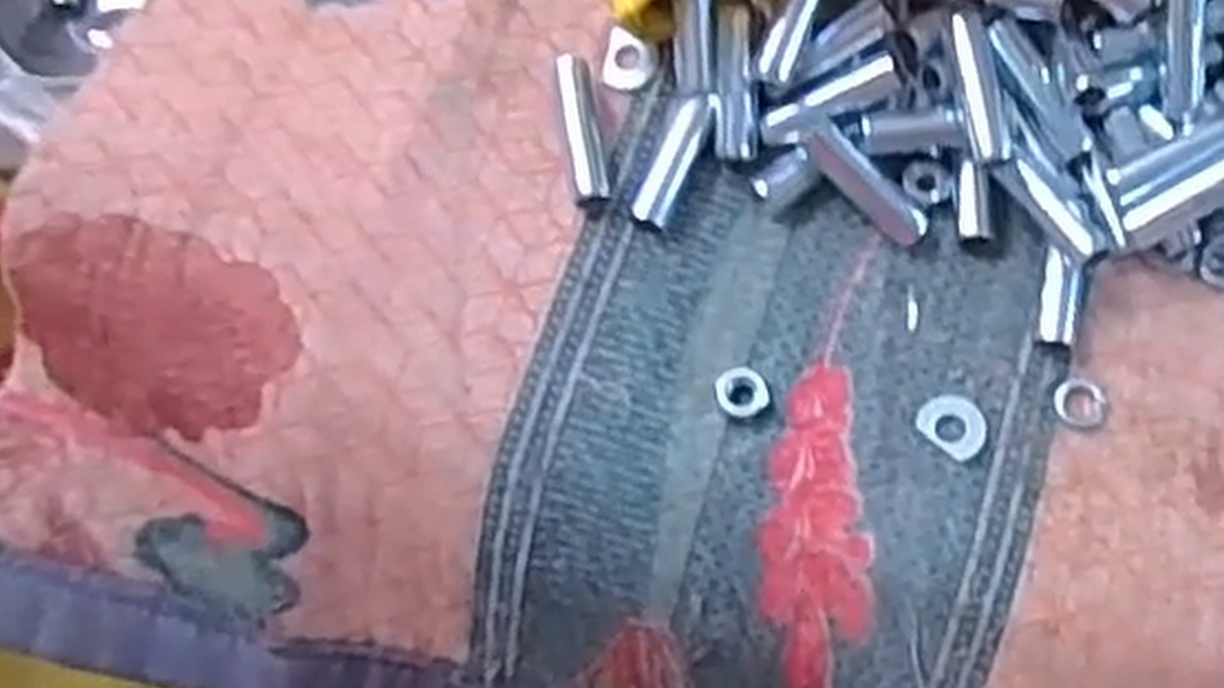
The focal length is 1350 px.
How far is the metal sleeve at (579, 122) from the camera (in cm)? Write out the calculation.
Edges: (570, 54), (596, 209)
Real size ≈ 4.4 cm
Apparent size = √((596 - 570)² + (209 - 54)²) = 157 px
Distance = focal length · real size / apparent size = 1350 · 4.4 / 157 = 37.8 cm
